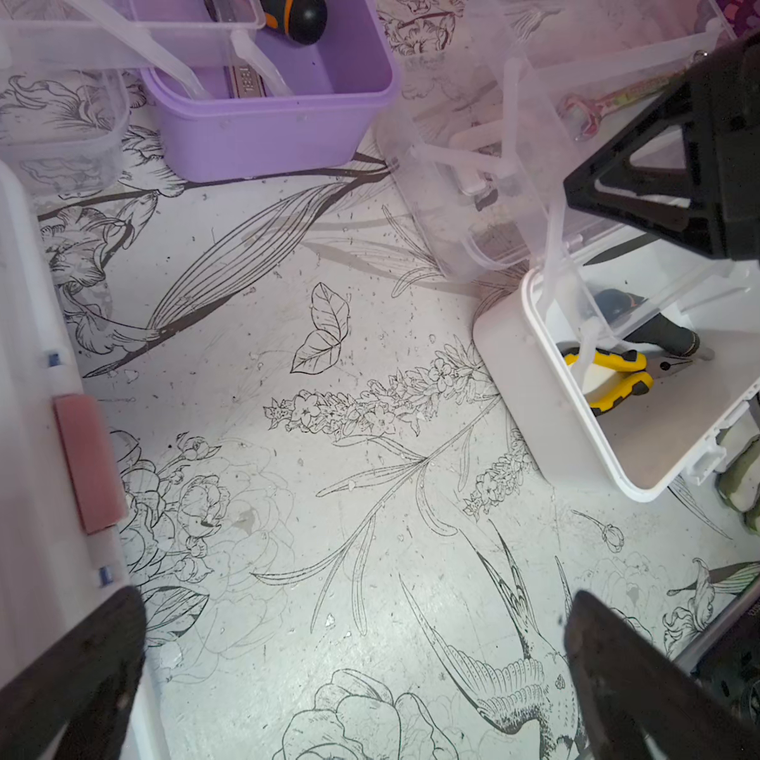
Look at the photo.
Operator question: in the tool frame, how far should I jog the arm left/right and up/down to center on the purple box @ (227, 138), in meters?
0.08 m to the left, 0.09 m up
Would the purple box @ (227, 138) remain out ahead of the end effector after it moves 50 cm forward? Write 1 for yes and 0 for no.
0
